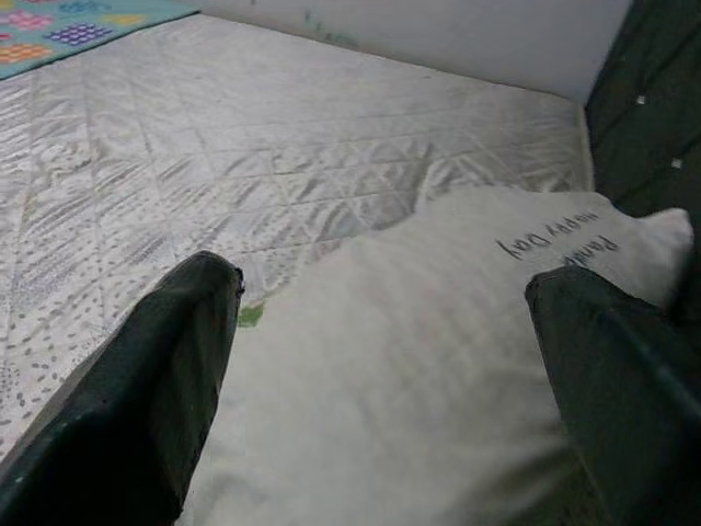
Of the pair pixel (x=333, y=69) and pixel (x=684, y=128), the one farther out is pixel (x=333, y=69).
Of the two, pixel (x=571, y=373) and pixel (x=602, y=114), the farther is pixel (x=602, y=114).
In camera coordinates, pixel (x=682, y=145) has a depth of 55.5 centimeters.
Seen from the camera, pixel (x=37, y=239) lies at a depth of 59.8 centimeters.
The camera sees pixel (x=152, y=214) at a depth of 66.0 centimeters.
